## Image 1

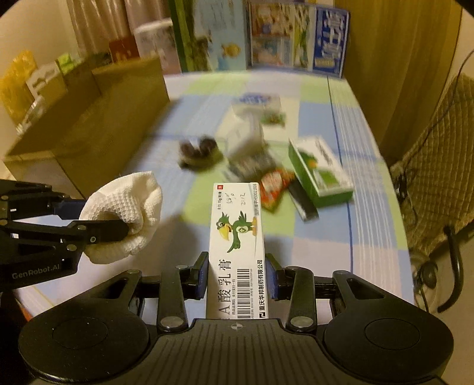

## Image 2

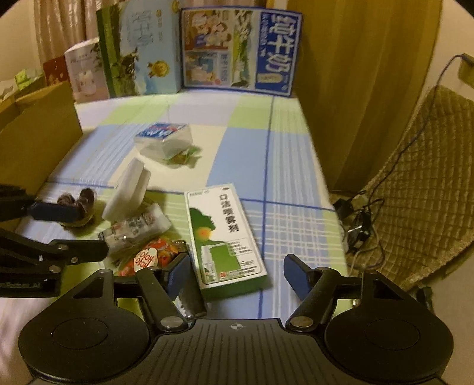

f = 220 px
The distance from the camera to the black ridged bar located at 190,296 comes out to 7.1 in.
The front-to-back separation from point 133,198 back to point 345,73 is 11.6 in.
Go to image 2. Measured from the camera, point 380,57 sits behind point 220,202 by 8.4 in.
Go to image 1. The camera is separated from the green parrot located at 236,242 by 5.3 in.
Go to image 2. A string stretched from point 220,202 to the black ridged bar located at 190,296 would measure 3.9 in.
